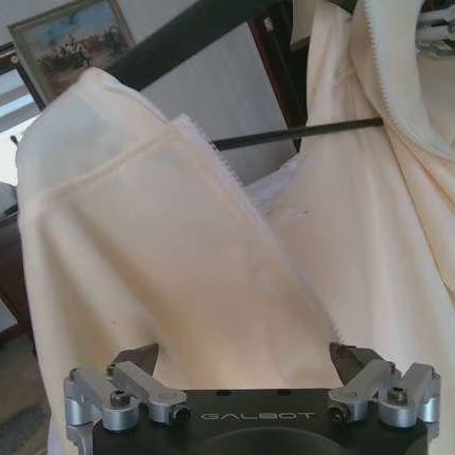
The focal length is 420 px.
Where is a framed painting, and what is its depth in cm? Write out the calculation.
Position in the image: (84, 34)
Edge pixels: (23, 66), (125, 22)
Apparent span = √((125 − 23)² + (66 − 22)²) = 111 px
Actual span ≈ 84.2 cm
Depth = focal length × actual span ÷ apparent span = 420 × 84.2 ÷ 111 = 318.6 cm
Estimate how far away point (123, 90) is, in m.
0.208
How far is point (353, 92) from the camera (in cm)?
32.9
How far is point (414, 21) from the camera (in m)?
0.292
